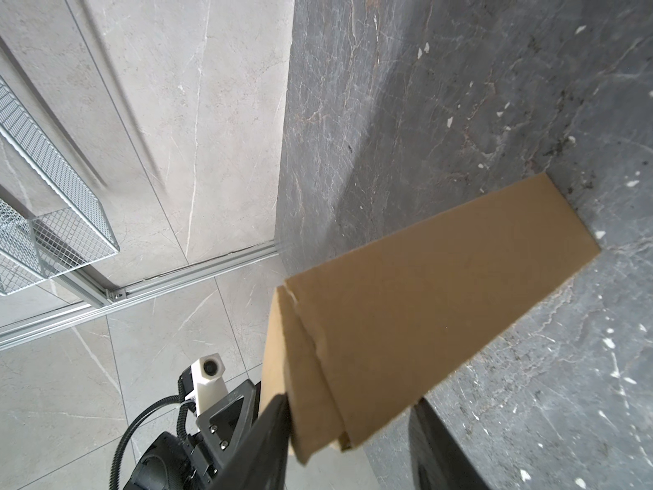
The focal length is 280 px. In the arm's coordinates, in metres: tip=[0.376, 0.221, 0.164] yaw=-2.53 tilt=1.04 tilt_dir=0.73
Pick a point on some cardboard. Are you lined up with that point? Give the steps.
Cardboard: pixel (380, 320)
Spot straight below the gripper: (573, 265)
Gap right in the image ≈ -0.007 m
Gap up in the image ≈ 0.025 m (measured parallel to the ground, though from here the point appears below the landing spot)
Image right, in the arm's axes = (cos(yaw), sin(yaw)) = (cos(-2.53), sin(-2.53)) = (-0.819, -0.574)
Image up, in the arm's axes = (-sin(yaw), cos(yaw)) = (0.574, -0.819)
Move = gap right × image right + gap up × image up = -0.007 × (-0.819, -0.574) + 0.025 × (0.574, -0.819) = (0.020, -0.016) m
New position = tip + move = (0.376, 0.221) + (0.020, -0.016) = (0.396, 0.205) m
Length of the move = √(0.020² + (-0.016)²) = 0.026 m
Lined up (within 0.02 m)? 0.026 ≥ 0.02, so no
